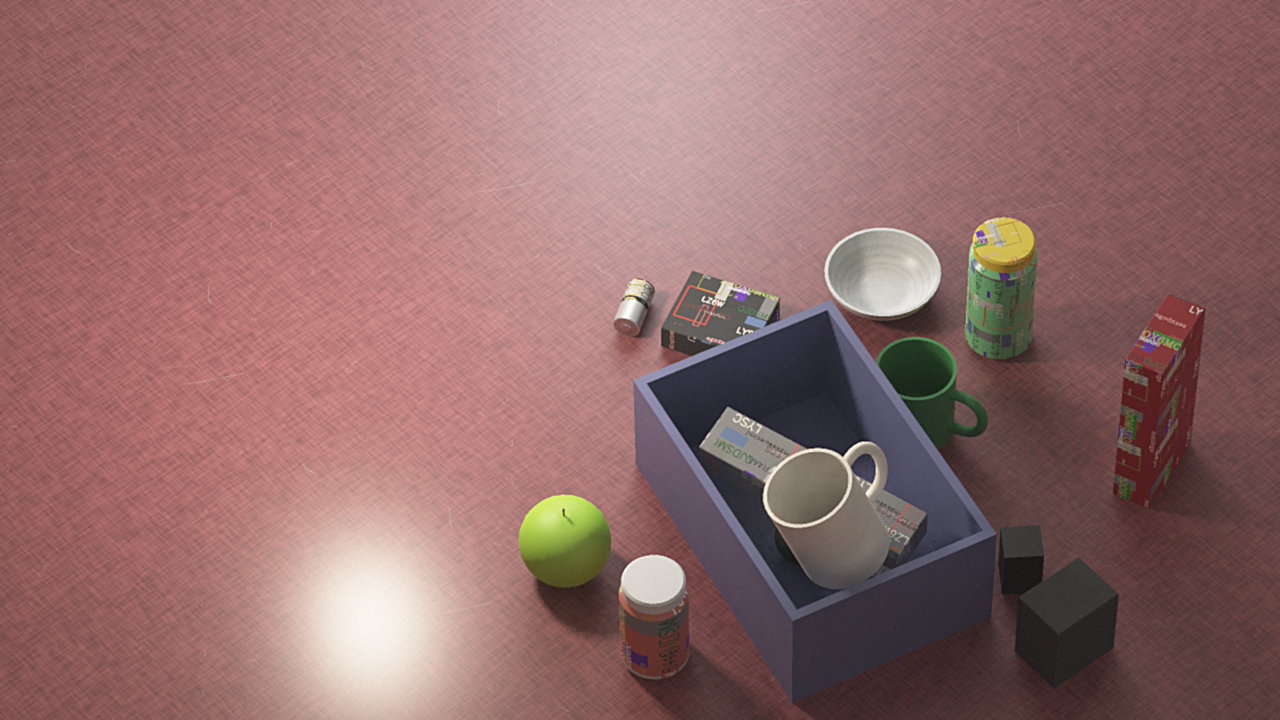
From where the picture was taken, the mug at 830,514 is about 4.2 m away.
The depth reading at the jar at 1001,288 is 4.4 m.
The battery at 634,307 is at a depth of 4.5 m.
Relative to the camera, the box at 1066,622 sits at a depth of 4.2 m.
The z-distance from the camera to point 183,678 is 4.3 m.
